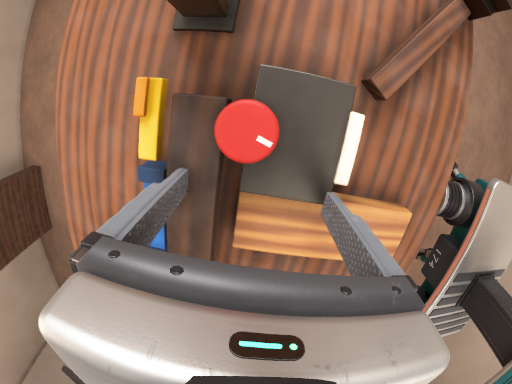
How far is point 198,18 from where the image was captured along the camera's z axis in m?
0.192

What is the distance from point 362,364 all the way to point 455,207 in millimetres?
541

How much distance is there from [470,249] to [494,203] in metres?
0.122

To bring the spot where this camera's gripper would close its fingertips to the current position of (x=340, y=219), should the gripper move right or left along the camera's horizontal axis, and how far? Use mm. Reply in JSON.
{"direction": "right", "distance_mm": 64}

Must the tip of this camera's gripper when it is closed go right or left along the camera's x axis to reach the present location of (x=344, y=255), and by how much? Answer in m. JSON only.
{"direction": "right", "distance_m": 0.061}

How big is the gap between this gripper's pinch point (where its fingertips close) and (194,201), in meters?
0.060

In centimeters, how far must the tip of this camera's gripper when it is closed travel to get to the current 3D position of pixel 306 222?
7.8

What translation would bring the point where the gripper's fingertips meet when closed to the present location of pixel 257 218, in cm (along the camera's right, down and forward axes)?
(0.1, 2.9, 4.2)

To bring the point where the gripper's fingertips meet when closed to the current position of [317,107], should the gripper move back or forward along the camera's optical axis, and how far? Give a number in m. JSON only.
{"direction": "back", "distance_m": 0.021}

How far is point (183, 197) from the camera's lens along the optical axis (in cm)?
19.7

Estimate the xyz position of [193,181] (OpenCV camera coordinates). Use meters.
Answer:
(-0.057, -0.010, 0.205)

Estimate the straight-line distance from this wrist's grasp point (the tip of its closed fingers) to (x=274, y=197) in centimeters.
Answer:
3.8

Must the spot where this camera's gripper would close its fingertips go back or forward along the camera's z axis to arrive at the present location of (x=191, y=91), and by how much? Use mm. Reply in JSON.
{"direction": "forward", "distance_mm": 22}

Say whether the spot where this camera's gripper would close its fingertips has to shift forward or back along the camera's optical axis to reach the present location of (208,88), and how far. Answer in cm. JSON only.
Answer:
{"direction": "forward", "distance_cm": 2.0}

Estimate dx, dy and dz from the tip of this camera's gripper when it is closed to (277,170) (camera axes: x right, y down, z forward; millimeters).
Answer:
(19, -20, 1)

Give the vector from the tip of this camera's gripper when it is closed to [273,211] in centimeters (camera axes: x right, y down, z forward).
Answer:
(1.8, 2.1, 3.8)

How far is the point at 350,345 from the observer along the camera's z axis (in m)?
0.049

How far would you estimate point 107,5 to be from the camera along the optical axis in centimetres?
18.2

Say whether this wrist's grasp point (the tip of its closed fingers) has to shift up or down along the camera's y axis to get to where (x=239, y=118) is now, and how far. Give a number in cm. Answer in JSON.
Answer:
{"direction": "up", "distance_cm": 5.7}

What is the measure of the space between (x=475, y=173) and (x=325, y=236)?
5.178ft
